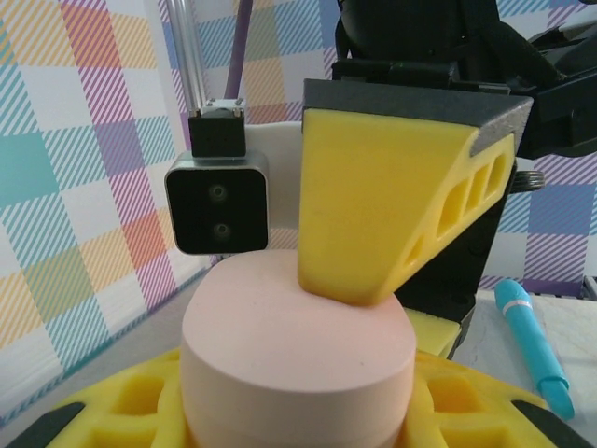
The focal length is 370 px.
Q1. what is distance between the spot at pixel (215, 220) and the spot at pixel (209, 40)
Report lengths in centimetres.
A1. 73.0 cm

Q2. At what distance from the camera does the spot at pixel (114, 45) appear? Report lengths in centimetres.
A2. 62.7 cm

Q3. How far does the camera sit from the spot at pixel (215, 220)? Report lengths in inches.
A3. 6.0 in

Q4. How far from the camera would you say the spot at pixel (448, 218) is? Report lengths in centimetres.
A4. 6.8 cm

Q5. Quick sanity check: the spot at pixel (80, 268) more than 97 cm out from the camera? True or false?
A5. false

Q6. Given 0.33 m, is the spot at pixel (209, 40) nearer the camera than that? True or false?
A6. false

